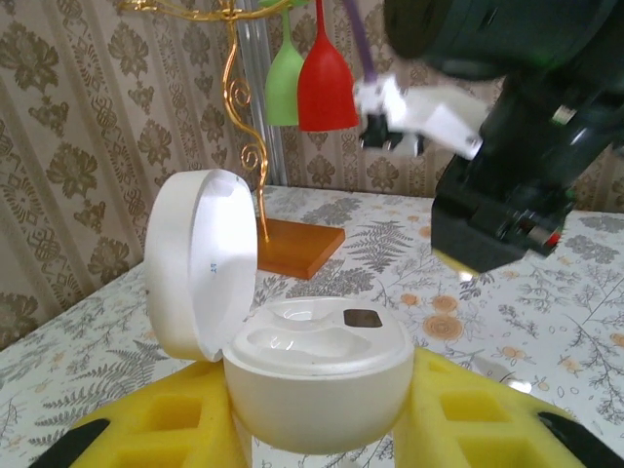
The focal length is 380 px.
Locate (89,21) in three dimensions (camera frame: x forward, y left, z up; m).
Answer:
(0.491, 0.296, 0.278)

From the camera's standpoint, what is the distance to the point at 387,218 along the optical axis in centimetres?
64.0

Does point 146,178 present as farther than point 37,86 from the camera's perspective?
Yes

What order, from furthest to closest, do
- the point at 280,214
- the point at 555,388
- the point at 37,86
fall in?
the point at 280,214
the point at 37,86
the point at 555,388

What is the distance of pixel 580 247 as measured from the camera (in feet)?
1.651

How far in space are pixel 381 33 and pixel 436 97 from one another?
51.6 cm

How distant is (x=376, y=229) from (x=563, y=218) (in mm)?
422

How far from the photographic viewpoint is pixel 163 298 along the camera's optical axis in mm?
63

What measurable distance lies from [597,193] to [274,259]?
0.545 meters

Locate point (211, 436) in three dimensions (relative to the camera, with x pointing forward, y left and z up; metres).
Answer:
(0.058, 0.016, -0.031)

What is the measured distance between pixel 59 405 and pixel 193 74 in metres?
0.539

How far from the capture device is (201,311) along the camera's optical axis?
0.079 m

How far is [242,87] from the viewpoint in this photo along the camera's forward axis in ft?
2.549

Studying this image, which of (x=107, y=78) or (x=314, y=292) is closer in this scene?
(x=314, y=292)

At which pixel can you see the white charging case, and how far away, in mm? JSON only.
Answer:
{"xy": [317, 375], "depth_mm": 62}

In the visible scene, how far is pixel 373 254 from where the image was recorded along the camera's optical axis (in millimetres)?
541

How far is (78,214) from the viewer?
19.99 inches

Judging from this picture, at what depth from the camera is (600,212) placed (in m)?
0.636
